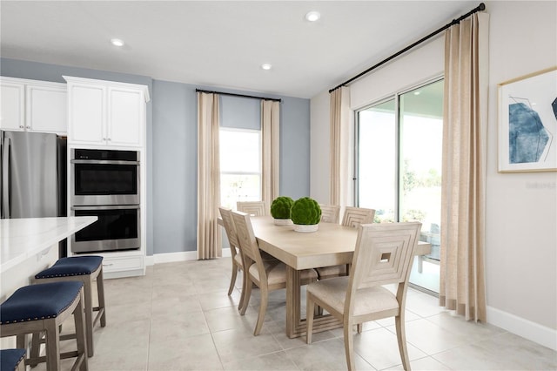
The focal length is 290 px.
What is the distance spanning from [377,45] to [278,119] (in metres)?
2.18

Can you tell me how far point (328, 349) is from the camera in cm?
203

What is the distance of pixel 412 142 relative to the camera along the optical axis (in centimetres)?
343

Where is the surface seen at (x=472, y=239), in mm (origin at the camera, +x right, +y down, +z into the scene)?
(1669, 461, 2498)

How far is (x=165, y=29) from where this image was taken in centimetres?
300

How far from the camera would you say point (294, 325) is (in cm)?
220

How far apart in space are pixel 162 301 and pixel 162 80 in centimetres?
323

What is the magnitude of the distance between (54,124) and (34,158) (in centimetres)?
54

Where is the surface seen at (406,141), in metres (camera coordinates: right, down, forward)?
(1.55, -0.54, 3.54)

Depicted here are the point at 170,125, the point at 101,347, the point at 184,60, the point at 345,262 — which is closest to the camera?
the point at 345,262

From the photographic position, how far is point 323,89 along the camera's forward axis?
493 cm

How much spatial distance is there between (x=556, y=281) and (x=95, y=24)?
14.9 feet

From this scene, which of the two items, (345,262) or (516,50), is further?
(516,50)

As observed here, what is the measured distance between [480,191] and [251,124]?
138 inches

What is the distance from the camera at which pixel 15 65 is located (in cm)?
367

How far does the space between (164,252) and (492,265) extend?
4.11 meters

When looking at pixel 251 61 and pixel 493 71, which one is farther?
pixel 251 61

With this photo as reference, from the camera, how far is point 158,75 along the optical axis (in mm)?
4250

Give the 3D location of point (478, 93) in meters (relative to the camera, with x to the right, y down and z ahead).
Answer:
(1.72, -0.79, 2.50)

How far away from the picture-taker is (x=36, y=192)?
3252 millimetres

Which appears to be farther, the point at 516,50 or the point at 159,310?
the point at 159,310

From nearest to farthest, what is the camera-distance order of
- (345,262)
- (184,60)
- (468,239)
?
1. (345,262)
2. (468,239)
3. (184,60)

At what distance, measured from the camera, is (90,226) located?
3475mm
